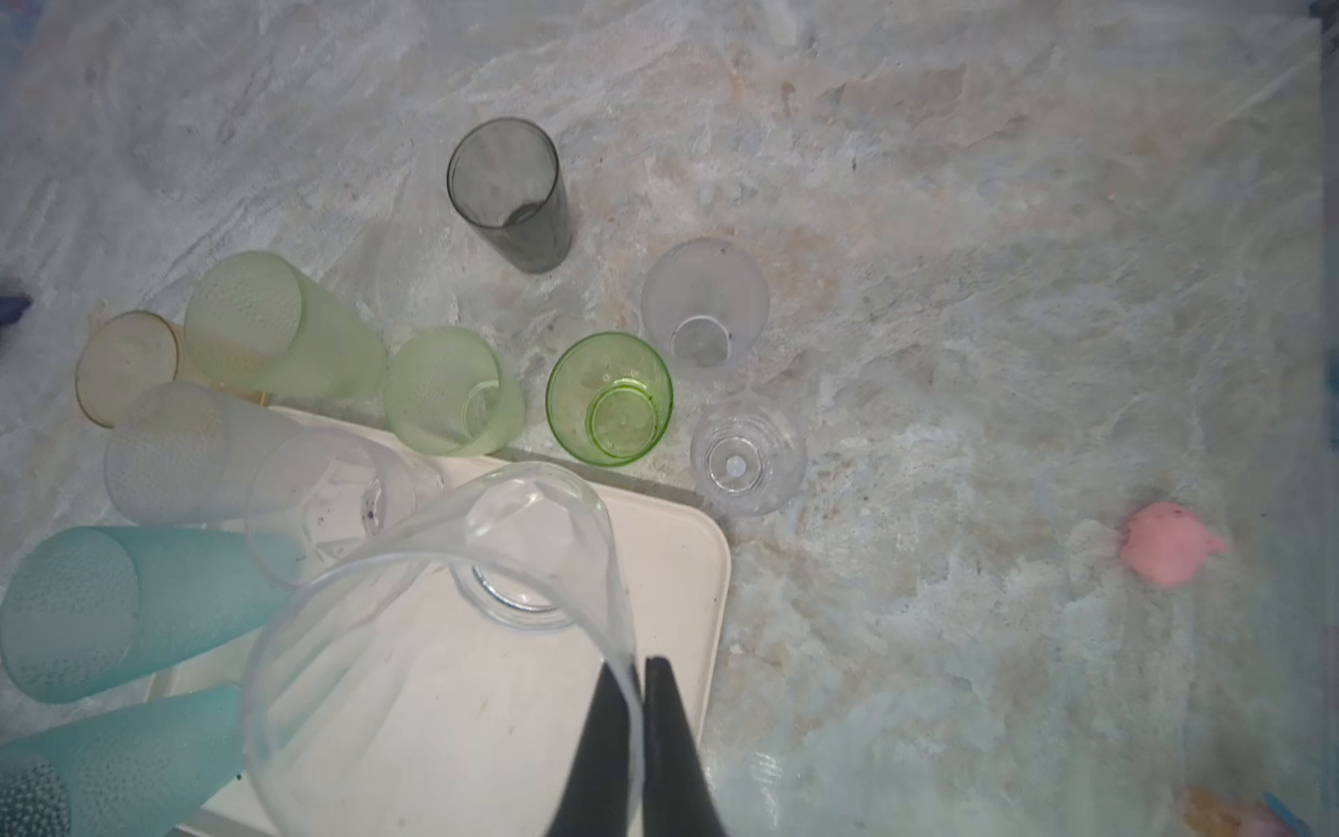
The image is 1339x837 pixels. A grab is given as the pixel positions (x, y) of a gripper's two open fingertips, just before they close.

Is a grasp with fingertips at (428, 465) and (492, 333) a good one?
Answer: Yes

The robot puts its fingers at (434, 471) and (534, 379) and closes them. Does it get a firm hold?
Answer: Yes

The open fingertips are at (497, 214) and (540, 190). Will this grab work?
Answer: No

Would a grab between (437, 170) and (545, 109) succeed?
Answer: No

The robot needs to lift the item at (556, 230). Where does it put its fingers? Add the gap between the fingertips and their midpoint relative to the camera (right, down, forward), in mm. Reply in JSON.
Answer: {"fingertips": [[462, 236], [575, 168]], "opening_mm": 90, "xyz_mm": [-81, -141, 329]}

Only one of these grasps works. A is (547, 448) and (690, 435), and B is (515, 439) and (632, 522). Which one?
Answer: A

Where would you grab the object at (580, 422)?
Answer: [[558, 453], [674, 363]]

